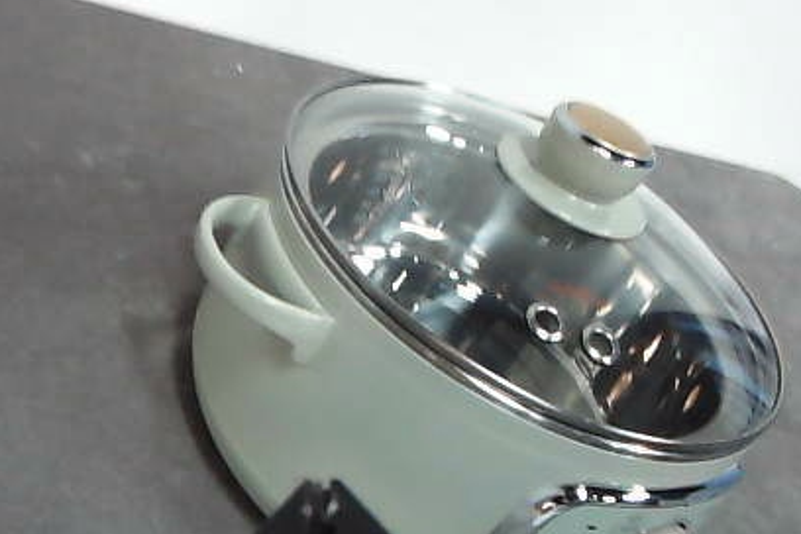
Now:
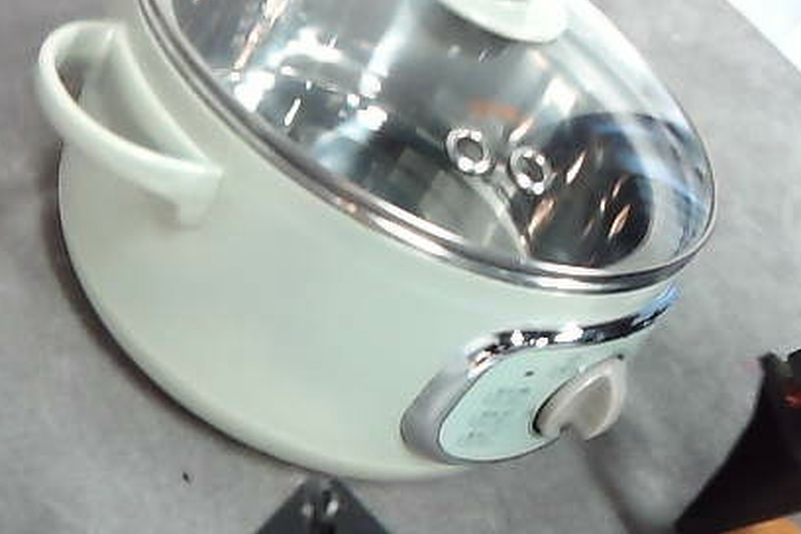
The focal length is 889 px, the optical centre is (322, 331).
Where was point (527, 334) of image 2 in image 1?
[591, 490]
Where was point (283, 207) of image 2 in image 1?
[382, 354]
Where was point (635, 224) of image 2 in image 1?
[705, 401]
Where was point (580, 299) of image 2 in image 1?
[645, 463]
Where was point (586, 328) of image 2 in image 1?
[650, 492]
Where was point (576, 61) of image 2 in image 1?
[658, 256]
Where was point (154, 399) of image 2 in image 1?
[250, 519]
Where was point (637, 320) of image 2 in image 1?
[701, 491]
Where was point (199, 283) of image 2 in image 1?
[303, 414]
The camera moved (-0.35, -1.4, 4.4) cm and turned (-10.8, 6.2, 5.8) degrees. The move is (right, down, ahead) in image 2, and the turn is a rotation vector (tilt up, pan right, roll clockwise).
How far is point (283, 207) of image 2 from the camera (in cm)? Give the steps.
Same point in image 1: (382, 354)
Lens distortion: small
With the camera's turn undone = (382, 354) rotated by (10.8, -6.2, -5.8) degrees = (279, 184)
Shift in y = 184 - 207 = -23 px
Pixels from centre = 184 - 331 = -147 px
Depth = (focal length * move down - pixels from centre * move ahead) / shift = (889 * (-1.4) - (-147) * 4.4) / (-23) = (-1244.6 - (-646.8)) / (-23) = -597.8 / (-23) = 26.0 cm
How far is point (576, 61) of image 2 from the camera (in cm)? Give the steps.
Same point in image 1: (658, 256)
Lens distortion: small
With the camera's turn undone = (658, 256) rotated by (10.8, -6.2, -5.8) degrees = (544, 59)
Shift in x = 544 - 576 = -32 px
Pixels from centre = 544 - 322 = 222 px
Depth = (focal length * move right - pixels from centre * move ahead) / shift = (889 * (-0.35) - 222 * 4.4) / (-32) = (-311.15 - 976.8) / (-32) = -1287.95 / (-32) = 40.2 cm
